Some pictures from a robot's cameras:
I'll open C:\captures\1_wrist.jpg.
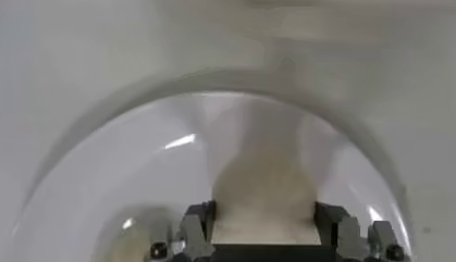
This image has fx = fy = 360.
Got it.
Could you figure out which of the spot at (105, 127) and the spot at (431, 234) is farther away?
the spot at (431, 234)
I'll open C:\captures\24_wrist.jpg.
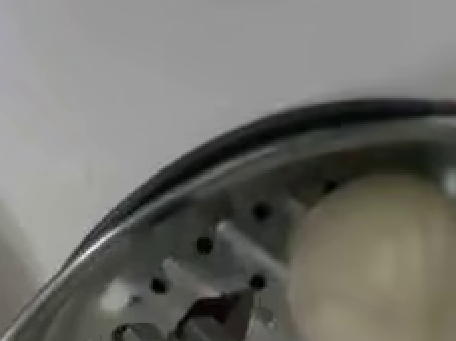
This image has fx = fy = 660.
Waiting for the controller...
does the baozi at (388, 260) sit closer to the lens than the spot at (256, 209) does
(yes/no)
yes
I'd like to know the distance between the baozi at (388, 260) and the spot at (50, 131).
24.2 cm
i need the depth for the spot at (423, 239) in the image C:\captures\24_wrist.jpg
21.0 cm
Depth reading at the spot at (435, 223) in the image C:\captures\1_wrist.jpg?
32.1 cm
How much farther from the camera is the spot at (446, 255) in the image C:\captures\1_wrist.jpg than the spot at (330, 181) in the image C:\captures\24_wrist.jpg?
7.1 cm
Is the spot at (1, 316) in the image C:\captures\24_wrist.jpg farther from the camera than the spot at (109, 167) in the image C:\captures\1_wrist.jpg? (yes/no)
yes
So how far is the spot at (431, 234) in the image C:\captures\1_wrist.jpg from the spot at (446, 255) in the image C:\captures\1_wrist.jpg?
2.5 cm
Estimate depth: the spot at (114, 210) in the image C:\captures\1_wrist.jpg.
29.5 cm
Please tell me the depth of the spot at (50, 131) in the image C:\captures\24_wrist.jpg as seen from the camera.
39.3 cm
